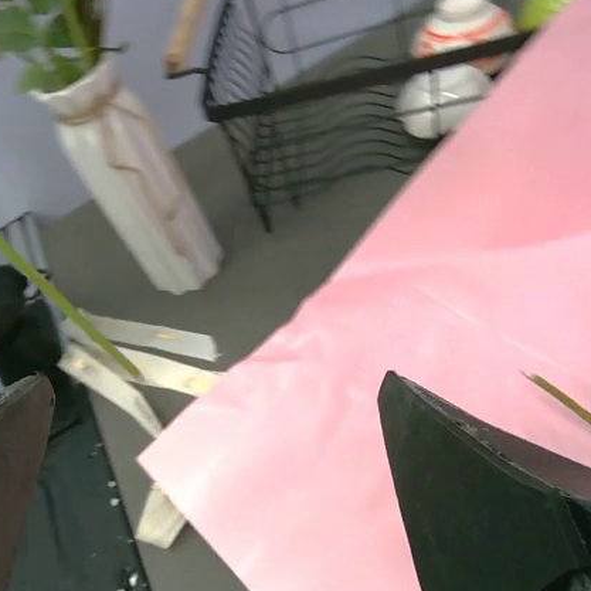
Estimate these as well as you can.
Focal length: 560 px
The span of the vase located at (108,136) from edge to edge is 7.9 cm.
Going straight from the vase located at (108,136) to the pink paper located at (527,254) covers 36.3 cm.
